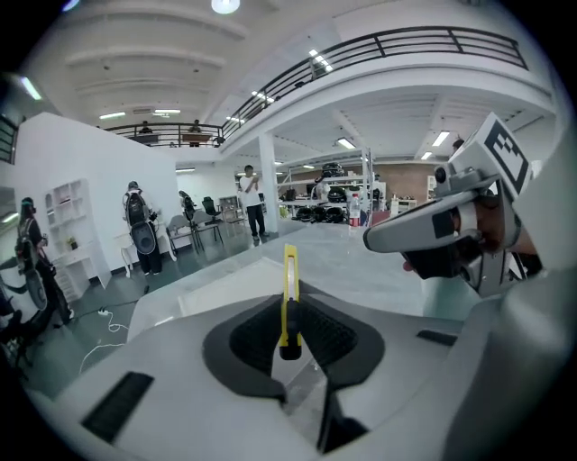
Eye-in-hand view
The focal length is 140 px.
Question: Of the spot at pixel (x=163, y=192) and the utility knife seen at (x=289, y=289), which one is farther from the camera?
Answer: the spot at pixel (x=163, y=192)

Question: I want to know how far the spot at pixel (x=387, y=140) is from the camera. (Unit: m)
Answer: 3.47 m

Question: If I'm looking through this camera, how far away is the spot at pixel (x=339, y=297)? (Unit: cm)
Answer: 32 cm

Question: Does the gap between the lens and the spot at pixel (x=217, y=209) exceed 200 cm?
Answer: yes

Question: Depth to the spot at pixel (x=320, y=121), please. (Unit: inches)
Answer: 103 in

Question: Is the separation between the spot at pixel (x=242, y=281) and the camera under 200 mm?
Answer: no

